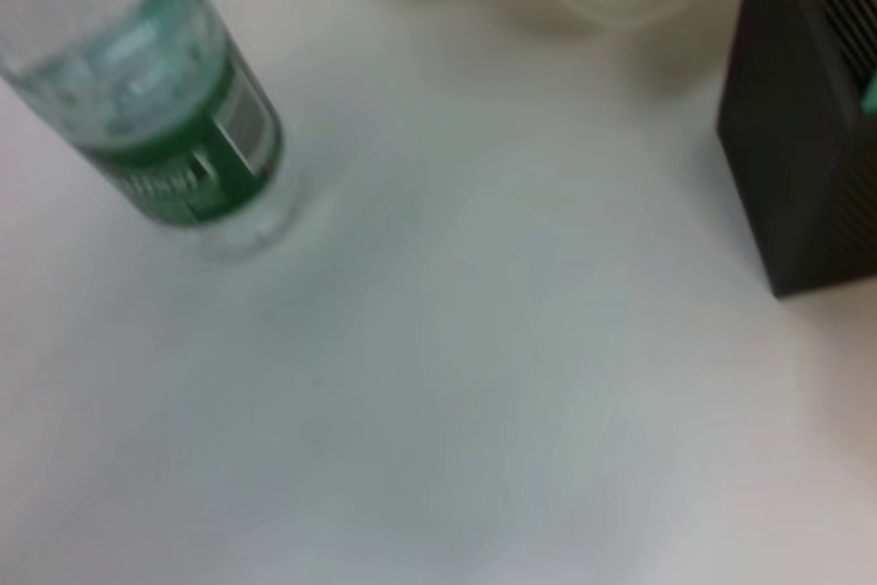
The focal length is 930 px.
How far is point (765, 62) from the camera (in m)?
0.256
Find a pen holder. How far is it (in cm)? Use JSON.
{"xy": [828, 174], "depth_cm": 23.3}
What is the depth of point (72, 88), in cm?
24.2
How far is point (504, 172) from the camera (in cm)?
33.3
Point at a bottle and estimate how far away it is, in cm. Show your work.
Pixel: (122, 54)
Endpoints: (59, 132), (227, 33)
Size in pixels = sqrt((227 - 59)^2 + (132 - 33)^2) = 195 px
Real size ≈ 5.5 cm
Depth = focal length * real size / size in pixels = 930 * 5.5 / 195 = 26.2 cm
